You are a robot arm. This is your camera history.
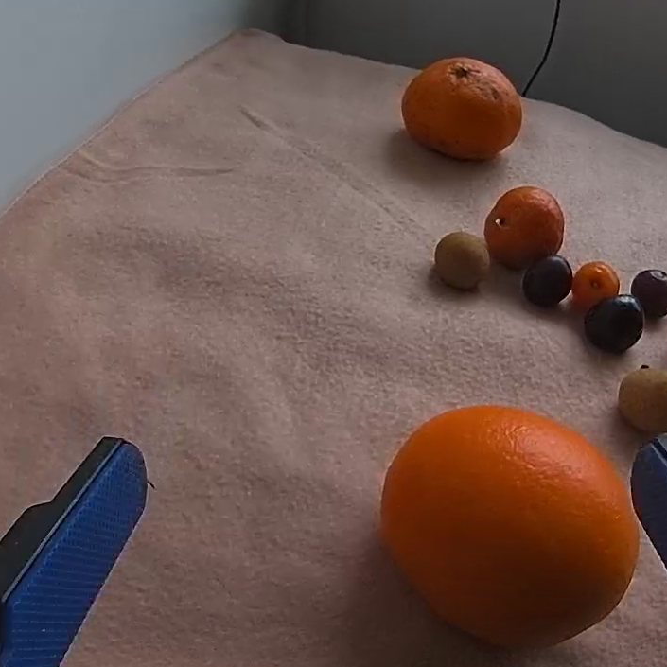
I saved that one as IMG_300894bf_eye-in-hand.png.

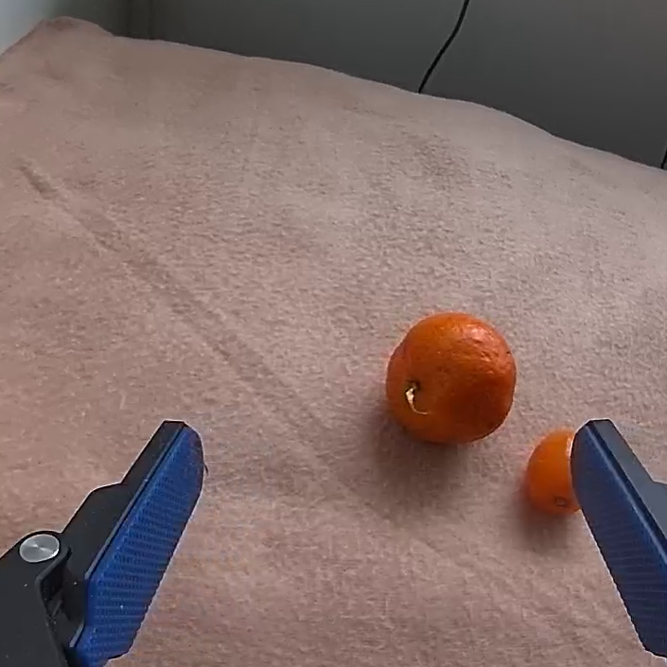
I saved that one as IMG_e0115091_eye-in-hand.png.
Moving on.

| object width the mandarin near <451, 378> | 39 mm. |
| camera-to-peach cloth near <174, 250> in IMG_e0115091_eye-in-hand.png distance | 203 mm. |
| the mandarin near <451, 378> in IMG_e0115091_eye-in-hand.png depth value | 162 mm. |
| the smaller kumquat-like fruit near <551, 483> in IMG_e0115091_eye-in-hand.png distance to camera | 161 mm. |
